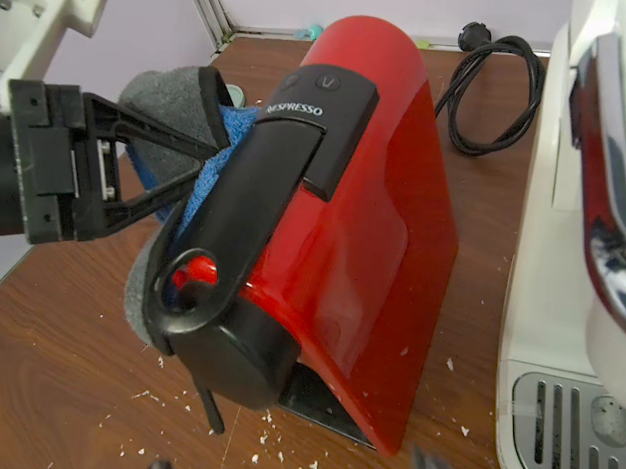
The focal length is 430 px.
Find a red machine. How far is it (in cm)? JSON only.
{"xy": [296, 290], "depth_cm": 17.7}
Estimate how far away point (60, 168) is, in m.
0.18
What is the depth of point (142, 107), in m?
0.24
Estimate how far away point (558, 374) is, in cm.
27.4
